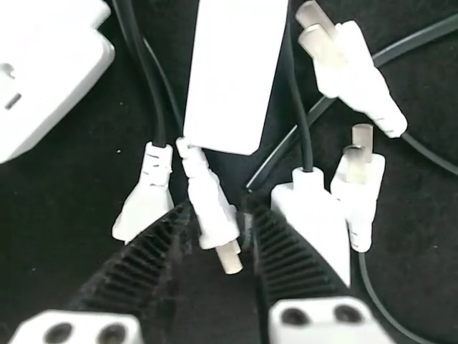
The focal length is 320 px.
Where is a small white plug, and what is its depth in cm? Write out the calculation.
Pixel: (215, 213)
Opposite edges: (194, 208), (227, 201)
Span in pixels = √((227 − 194)² + (208 − 201)²) = 34 px
Real span ≈ 1.3 cm
Depth = focal length × real span ÷ span in pixels = 320 × 1.3 ÷ 34 = 12.2 cm
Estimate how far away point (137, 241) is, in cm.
10.2
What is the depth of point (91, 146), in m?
0.121
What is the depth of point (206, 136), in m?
0.093
